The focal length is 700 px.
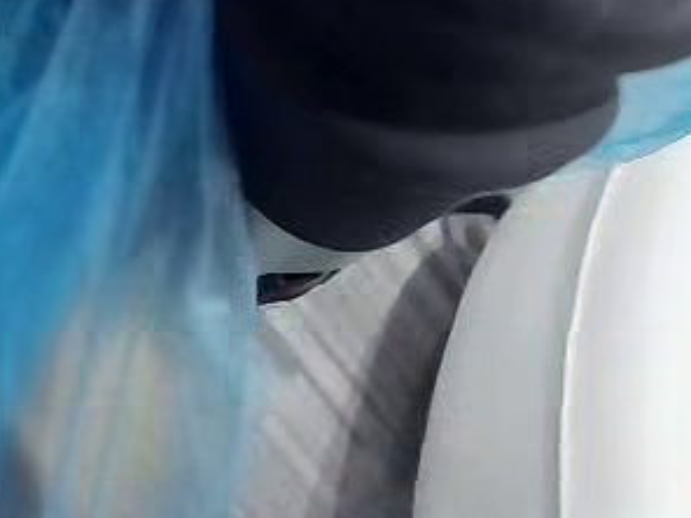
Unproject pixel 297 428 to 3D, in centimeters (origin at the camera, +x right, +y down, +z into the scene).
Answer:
(-5.6, 18.1, 80.0)

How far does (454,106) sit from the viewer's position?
63 mm

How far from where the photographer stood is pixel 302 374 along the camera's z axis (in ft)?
2.678

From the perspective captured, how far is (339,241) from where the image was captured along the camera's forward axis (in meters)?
0.089

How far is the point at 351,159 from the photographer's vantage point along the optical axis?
6.9 centimetres

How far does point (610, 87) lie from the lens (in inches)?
2.63

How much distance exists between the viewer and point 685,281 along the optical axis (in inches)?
25.92

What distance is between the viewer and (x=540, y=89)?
6.2 cm

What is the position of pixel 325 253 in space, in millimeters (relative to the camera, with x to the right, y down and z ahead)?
(-3, -1, 93)

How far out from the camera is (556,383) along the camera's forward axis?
2.167 ft

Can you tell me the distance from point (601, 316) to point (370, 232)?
62.2 centimetres

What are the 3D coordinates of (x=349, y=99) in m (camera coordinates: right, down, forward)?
(0.000, -0.015, 0.064)

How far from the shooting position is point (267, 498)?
0.756 metres
